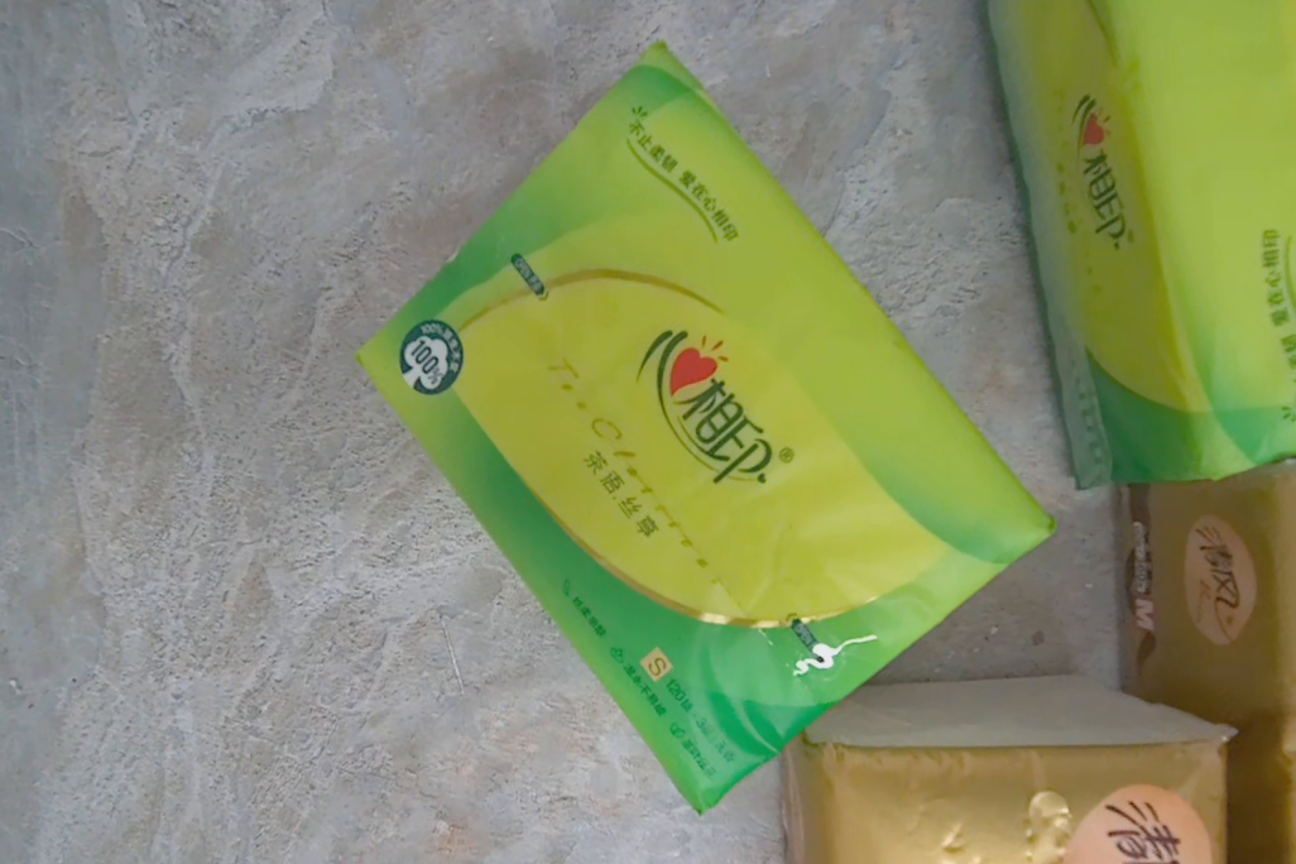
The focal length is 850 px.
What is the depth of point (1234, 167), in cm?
16.5
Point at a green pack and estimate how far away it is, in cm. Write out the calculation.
Pixel: (670, 401)
Edge pixels: (504, 206), (877, 669)
Apparent span = √((877 - 504)² + (669 - 206)²) = 595 px
Physical span ≈ 12.4 cm
Distance from the camera = focal length × physical span / apparent span = 850 × 12.4 / 595 = 17.7 cm
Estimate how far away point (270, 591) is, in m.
0.269
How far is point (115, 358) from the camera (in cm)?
27.3
